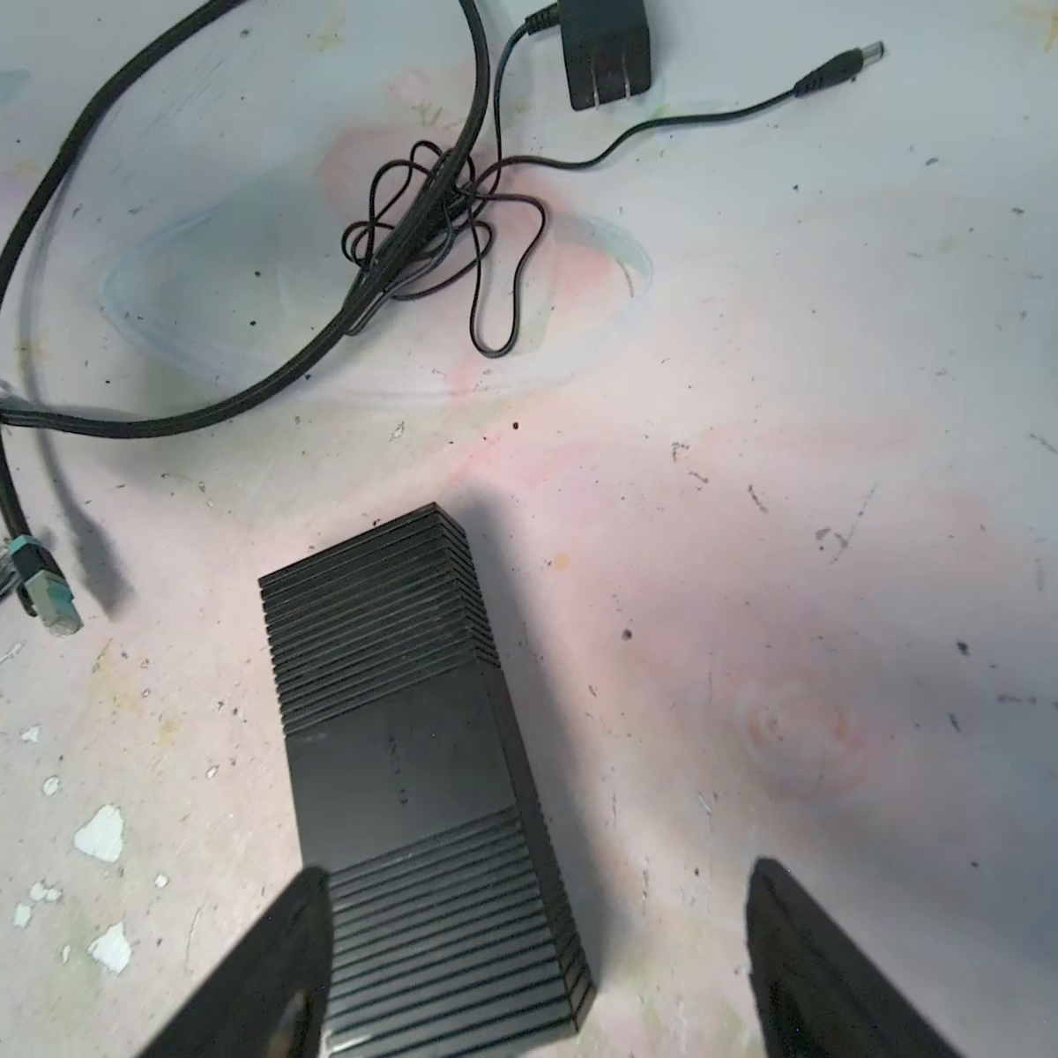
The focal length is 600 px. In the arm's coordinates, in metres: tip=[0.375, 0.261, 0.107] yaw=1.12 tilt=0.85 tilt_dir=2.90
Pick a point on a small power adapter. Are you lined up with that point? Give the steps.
Small power adapter: pixel (604, 55)
Where the gripper would land, going straight down: (597, 846)
Gap right in the image ≈ 0.021 m
Gap up in the image ≈ 0.277 m
Image right, in the arm's axes = (cos(yaw), sin(yaw)) = (cos(1.12), sin(1.12)) = (0.436, 0.900)
Image up, in the arm's axes = (-sin(yaw), cos(yaw)) = (-0.900, 0.436)
Move = gap right × image right + gap up × image up = 0.021 × (0.436, 0.900) + 0.277 × (-0.900, 0.436) = (-0.240, 0.140) m
Goal = tip + move = (0.375, 0.261) + (-0.240, 0.140) = (0.135, 0.401) m
Distance to move = √((-0.240)² + 0.140²) = 0.278 m
Lined up (within 0.02 m)? 0.278 ≥ 0.02, so no
